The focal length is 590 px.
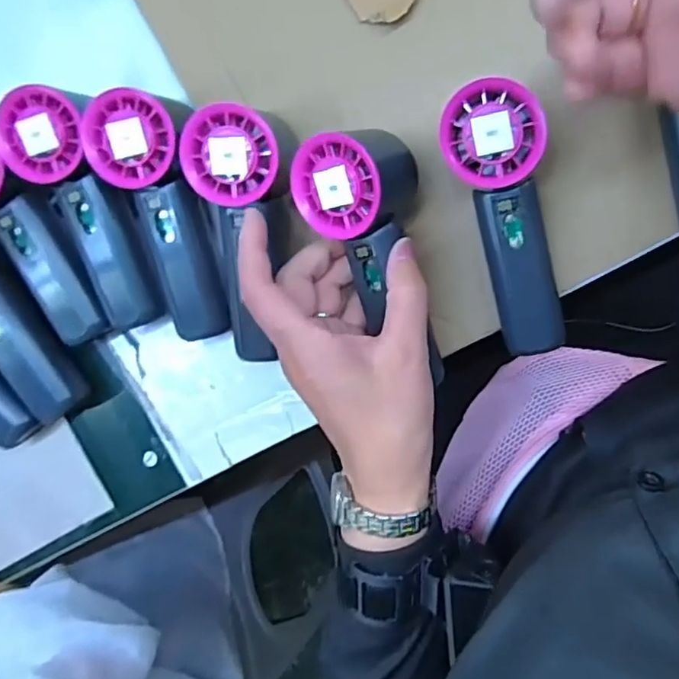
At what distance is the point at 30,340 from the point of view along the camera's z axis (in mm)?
434

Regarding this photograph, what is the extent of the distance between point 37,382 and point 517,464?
0.328m

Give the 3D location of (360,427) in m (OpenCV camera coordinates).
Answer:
(0.014, 0.044, 0.311)

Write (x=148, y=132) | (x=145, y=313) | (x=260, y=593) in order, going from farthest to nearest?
1. (x=260, y=593)
2. (x=145, y=313)
3. (x=148, y=132)

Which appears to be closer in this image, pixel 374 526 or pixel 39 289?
pixel 374 526

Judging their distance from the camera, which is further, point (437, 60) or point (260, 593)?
point (260, 593)

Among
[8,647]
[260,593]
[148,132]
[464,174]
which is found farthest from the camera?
[260,593]

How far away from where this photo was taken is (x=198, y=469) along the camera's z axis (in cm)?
45.0

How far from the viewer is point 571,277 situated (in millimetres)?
357

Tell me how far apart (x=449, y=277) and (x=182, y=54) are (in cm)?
23.0

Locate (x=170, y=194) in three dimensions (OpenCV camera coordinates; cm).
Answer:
(-10.1, -9.2, 38.1)

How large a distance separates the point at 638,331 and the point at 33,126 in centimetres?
42.4

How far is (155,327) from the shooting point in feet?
1.464

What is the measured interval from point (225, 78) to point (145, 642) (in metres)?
0.438

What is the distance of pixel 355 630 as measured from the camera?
0.349 metres

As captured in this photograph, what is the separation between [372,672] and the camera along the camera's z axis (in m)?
0.346

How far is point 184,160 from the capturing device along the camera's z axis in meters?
0.350

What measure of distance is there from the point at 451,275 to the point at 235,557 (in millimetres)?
610

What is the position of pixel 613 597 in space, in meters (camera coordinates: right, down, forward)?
(0.101, 0.094, 0.209)

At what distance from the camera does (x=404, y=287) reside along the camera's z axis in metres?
0.312

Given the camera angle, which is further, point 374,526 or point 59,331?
point 59,331

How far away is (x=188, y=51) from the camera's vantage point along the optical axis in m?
0.395
